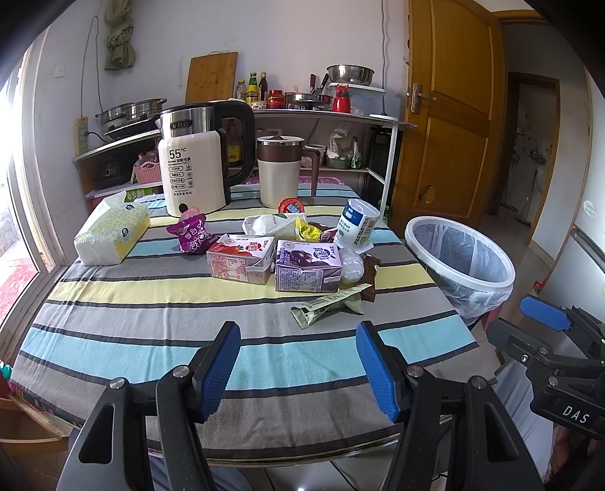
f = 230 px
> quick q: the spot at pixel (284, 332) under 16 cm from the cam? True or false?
False
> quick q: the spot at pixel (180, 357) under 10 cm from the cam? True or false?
False
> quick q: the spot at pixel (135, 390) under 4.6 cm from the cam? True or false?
False
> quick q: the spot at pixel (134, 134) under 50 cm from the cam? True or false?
False
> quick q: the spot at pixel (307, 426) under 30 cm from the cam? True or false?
True
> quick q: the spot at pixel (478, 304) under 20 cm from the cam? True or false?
False
